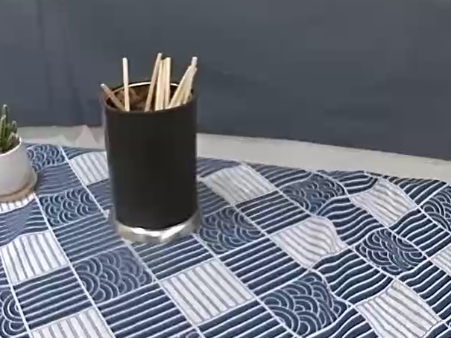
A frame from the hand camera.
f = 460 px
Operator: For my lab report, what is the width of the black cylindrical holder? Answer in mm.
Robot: 98
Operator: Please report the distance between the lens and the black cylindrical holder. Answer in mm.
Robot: 482
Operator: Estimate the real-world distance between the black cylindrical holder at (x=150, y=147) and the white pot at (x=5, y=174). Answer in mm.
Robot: 246
